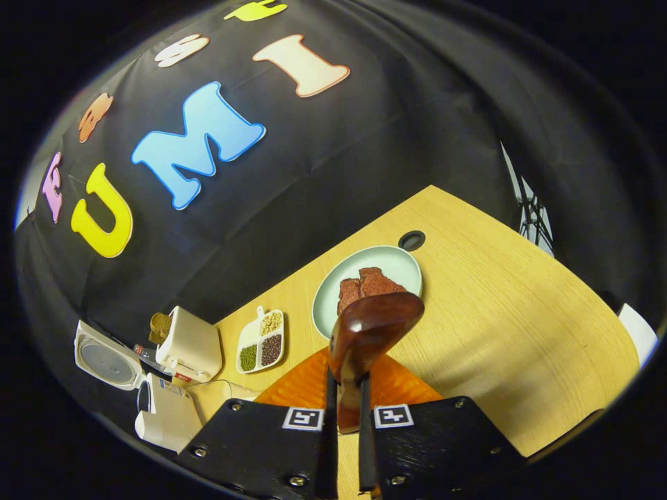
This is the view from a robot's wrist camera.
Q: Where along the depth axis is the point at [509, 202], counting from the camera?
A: approx. 58.2 cm
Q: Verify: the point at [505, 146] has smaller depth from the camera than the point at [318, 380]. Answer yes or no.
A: no
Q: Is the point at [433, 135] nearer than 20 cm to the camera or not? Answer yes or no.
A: no
